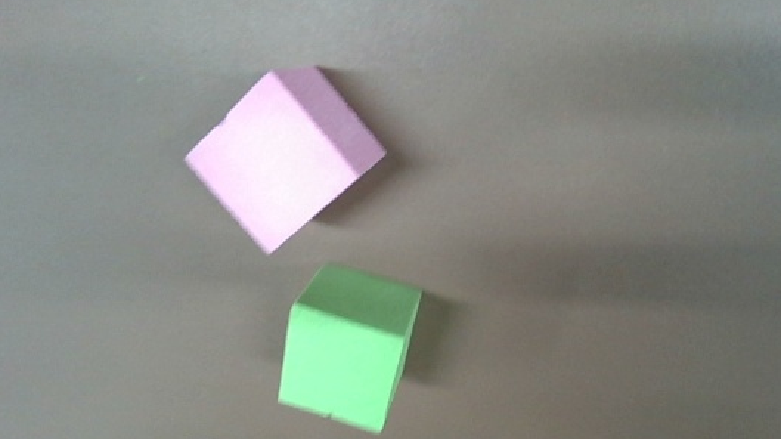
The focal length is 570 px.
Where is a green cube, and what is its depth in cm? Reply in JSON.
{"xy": [346, 345], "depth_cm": 28.9}
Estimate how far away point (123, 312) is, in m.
0.376
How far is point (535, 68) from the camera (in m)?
0.284
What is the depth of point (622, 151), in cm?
29.2
